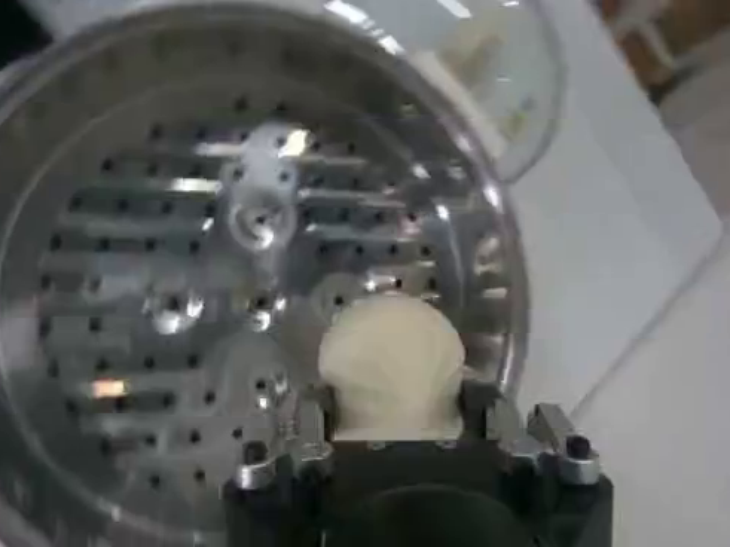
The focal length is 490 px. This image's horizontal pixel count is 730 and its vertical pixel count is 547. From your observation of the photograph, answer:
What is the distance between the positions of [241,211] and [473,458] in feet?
0.753

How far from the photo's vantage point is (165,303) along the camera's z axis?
0.291 meters

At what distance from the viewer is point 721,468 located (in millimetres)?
373

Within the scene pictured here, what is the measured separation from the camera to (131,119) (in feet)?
0.951

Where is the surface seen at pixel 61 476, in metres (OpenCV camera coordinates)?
(-0.167, 0.111, 0.266)

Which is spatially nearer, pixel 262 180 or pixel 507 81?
pixel 262 180

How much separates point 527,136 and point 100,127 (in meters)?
0.433

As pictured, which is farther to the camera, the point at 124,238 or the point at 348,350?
the point at 124,238

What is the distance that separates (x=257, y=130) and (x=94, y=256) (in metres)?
0.124

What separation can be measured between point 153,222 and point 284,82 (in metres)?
0.120

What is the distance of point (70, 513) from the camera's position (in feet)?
0.829

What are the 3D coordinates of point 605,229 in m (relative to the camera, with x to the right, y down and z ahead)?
(0.290, -0.052, 0.574)

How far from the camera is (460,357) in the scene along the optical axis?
201 mm

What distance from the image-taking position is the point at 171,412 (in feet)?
0.942

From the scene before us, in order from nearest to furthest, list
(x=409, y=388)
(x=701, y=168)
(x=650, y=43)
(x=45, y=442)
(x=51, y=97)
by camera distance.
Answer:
(x=409, y=388)
(x=51, y=97)
(x=45, y=442)
(x=701, y=168)
(x=650, y=43)

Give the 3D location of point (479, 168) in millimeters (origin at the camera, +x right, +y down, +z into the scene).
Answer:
(66, -60, 277)

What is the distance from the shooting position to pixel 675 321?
564mm

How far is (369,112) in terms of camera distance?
0.321m

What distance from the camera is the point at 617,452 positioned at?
1.497 feet

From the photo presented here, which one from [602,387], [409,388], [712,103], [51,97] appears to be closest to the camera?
[409,388]

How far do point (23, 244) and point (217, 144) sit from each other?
0.399 feet

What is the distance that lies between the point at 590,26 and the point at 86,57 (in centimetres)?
59.1

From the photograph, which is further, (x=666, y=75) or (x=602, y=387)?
(x=666, y=75)
